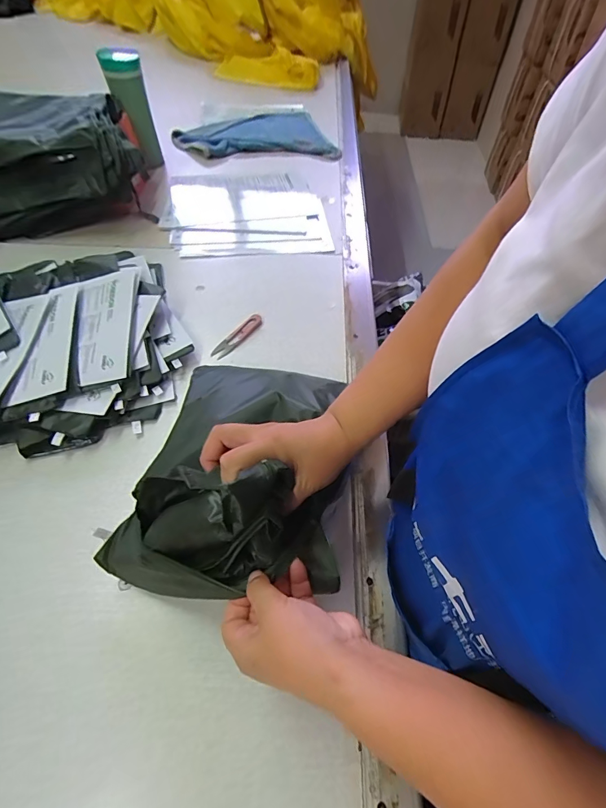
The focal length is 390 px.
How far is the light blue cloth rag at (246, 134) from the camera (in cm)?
103.7
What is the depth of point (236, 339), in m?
0.598
